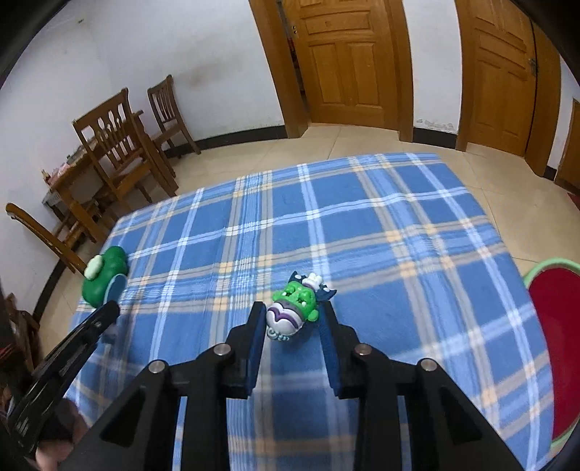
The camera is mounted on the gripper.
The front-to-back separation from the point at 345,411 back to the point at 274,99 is 132 cm.
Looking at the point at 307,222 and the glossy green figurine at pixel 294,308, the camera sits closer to the glossy green figurine at pixel 294,308.
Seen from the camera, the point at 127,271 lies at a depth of 24 cm.
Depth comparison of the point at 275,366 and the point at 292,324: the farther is the point at 275,366.
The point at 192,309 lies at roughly 18 cm from the camera.
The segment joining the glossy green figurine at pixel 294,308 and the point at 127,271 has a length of 25 cm.
